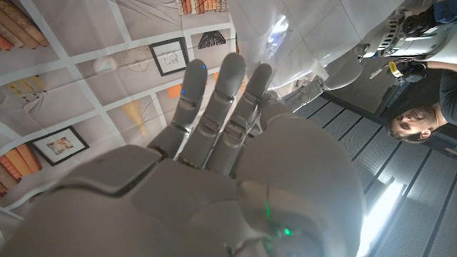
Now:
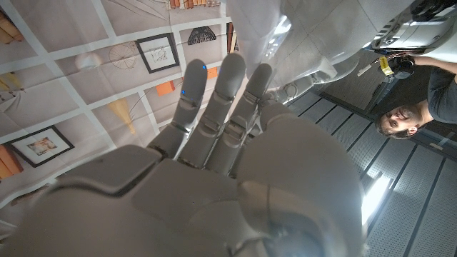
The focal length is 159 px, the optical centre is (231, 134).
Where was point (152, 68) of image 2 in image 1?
[164, 71]
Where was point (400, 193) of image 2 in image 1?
[413, 200]
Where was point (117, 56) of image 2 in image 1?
[132, 60]
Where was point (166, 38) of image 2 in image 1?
[177, 43]
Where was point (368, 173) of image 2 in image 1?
[379, 178]
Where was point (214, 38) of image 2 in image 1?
[224, 42]
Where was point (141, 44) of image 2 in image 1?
[155, 48]
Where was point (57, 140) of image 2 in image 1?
[74, 140]
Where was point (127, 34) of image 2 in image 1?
[142, 39]
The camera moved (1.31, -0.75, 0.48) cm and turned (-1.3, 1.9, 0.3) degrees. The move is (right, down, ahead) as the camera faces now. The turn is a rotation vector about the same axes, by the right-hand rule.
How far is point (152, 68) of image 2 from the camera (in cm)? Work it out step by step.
In image 1: (164, 71)
Lens distortion: small, but non-square pixels can throw off triangulation
Depth by eye: about 52.7 cm
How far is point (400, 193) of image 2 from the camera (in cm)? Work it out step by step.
In image 1: (413, 200)
Lens distortion: small
Without the rotation = (413, 200) rotated by (1.3, -1.9, -0.3) degrees = (400, 193)
Disparity in x = 400 - 400 = 0 px, too small to triangulate
Depth by eye: about 139.2 cm
